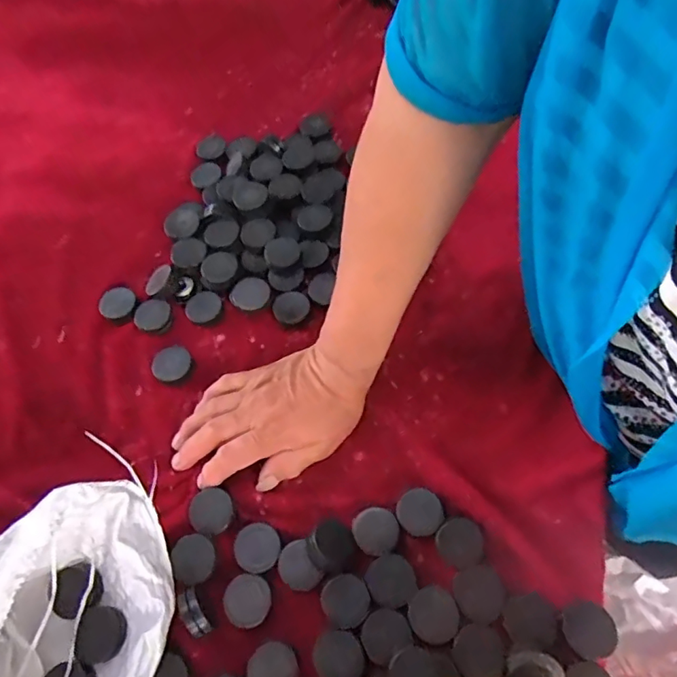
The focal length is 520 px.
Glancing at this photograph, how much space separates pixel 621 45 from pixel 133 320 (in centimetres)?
41.1

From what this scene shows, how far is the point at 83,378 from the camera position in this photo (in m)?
0.461

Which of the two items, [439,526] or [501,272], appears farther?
[501,272]

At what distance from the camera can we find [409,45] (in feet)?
0.892

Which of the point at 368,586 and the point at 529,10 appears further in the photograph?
the point at 368,586

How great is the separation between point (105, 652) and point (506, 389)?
34.9 centimetres

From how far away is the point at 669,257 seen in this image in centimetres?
22.2

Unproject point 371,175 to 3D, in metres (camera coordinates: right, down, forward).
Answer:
(0.021, -0.103, 0.327)

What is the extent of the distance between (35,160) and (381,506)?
0.542m

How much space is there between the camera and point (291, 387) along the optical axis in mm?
398

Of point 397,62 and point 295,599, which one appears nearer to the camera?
point 397,62

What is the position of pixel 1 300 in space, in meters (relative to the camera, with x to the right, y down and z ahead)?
(-0.308, -0.035, 0.474)

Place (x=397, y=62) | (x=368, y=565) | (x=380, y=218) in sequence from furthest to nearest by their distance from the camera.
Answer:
1. (x=368, y=565)
2. (x=380, y=218)
3. (x=397, y=62)

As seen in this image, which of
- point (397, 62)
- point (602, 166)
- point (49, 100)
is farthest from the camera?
point (49, 100)

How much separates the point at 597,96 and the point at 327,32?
535mm

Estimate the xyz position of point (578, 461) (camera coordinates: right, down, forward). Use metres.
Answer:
(0.186, 0.095, 0.402)

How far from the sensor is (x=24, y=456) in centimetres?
44.0

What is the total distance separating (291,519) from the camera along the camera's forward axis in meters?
0.389

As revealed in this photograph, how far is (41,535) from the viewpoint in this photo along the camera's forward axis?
30.6 cm

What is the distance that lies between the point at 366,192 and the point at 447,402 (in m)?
0.192

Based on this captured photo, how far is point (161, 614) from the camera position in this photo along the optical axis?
34.0cm

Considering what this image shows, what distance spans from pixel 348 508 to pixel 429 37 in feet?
1.028

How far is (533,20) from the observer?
0.231 metres
